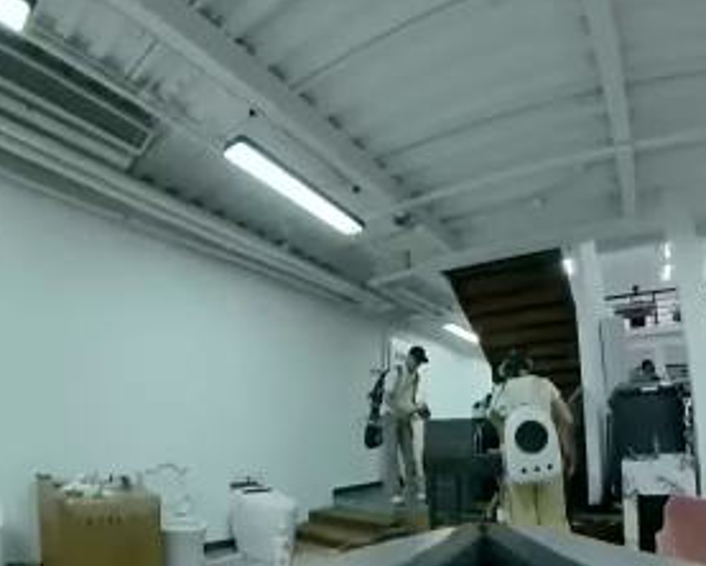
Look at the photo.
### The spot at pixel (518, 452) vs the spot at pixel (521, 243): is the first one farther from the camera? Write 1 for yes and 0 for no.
0

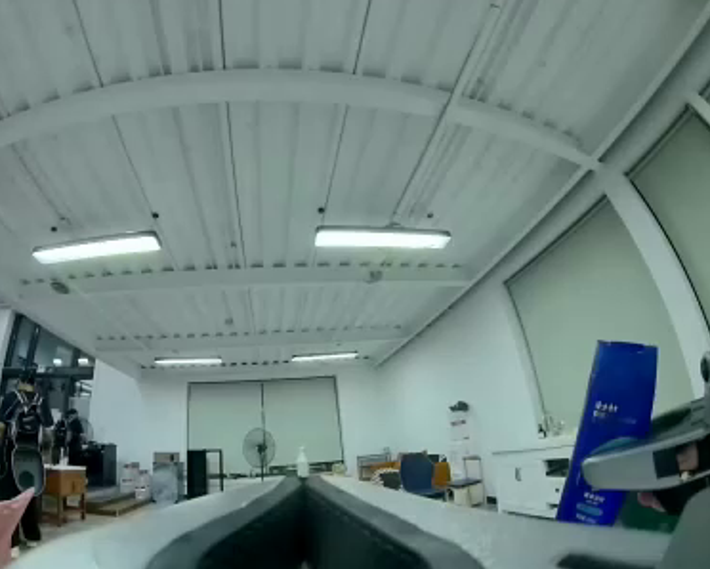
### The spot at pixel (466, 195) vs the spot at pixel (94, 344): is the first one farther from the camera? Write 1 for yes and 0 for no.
0

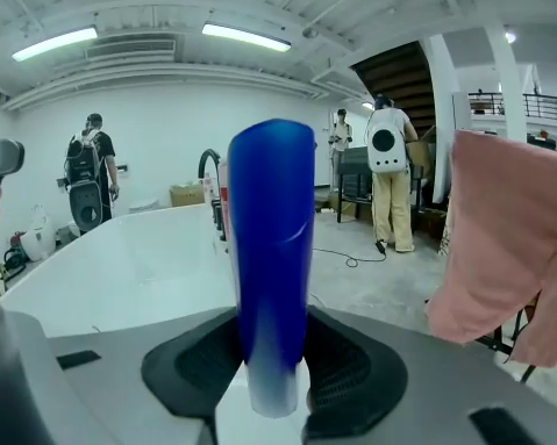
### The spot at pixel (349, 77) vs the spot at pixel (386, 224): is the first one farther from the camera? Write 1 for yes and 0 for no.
1

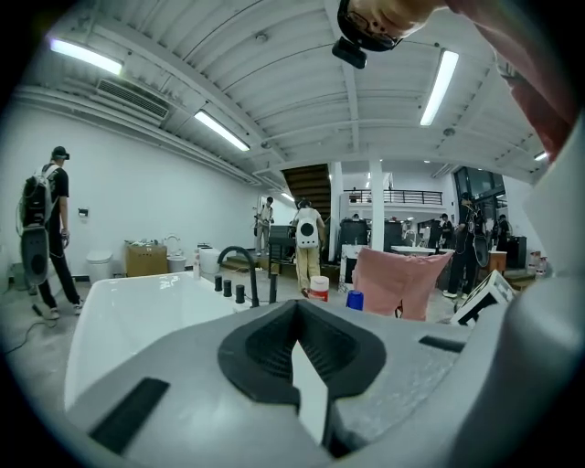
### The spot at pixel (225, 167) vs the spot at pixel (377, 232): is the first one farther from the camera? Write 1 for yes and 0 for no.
1

